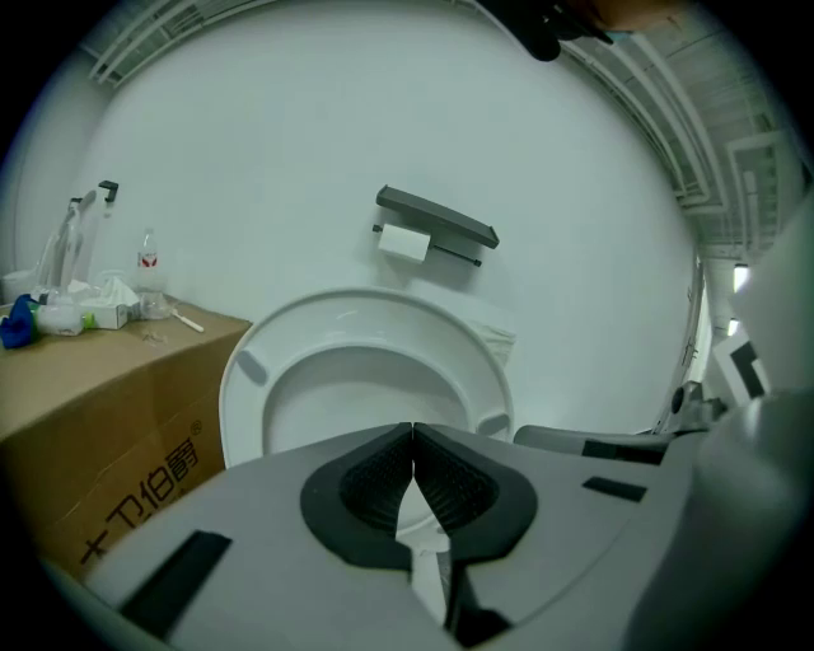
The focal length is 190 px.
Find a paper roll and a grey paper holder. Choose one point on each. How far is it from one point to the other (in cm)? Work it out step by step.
Paper roll: pixel (405, 244), depth ~ 39.0 cm
Grey paper holder: pixel (436, 219), depth ~ 36.6 cm
Gap in the image plane ~ 8.2 cm
Depth gap = 39.0 - 36.6 = 2.4 cm
Straight-line distance = sqrt(gap in the image plane**2 + depth gap**2) = sqrt(8.2**2 + 2.4**2) = 8.5 cm
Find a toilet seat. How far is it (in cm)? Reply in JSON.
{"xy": [255, 382], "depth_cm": 18.5}
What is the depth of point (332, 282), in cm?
45.2
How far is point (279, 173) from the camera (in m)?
0.370
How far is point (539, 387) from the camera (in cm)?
58.9
